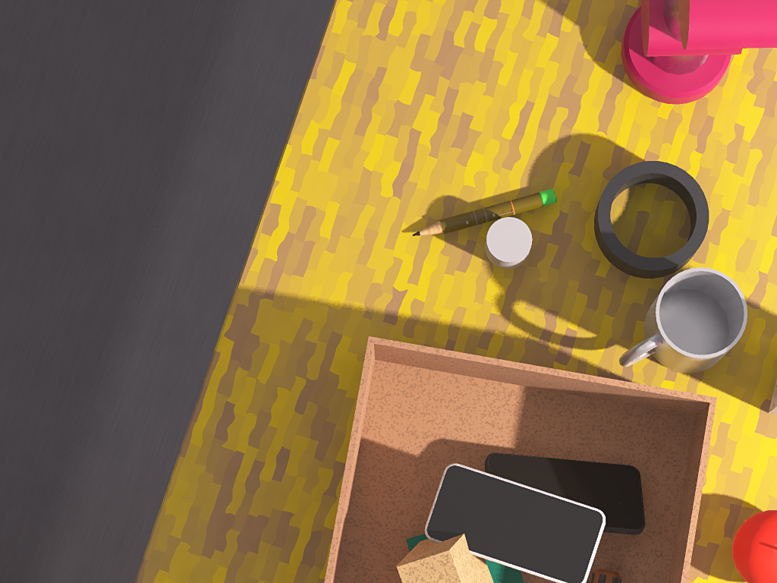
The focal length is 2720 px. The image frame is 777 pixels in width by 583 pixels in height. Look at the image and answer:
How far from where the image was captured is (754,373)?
243.2 cm

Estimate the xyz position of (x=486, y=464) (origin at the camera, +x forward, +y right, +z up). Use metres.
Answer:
(2.378, 0.086, -0.151)

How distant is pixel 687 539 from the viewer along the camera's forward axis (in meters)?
2.30

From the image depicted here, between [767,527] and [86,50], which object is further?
[86,50]

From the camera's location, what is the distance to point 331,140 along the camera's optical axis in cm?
246.4

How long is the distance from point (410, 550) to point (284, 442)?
0.15m

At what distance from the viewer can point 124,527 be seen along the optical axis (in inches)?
125.07

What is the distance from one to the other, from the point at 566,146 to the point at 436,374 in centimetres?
23.8

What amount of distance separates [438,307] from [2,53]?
1007 mm

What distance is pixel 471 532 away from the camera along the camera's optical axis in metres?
2.34

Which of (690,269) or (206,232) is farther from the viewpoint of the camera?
(206,232)

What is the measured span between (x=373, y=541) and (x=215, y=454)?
16.0 cm

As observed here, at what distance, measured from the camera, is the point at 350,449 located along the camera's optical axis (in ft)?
7.56

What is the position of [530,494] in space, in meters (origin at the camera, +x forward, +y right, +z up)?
(2.341, 0.122, -0.174)

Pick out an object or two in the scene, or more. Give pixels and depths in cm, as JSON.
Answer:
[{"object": "marker", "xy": [491, 213], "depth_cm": 244.0}]

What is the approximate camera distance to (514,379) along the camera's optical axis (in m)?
2.39

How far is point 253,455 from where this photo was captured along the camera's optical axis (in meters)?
2.42

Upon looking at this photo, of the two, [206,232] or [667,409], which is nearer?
[667,409]
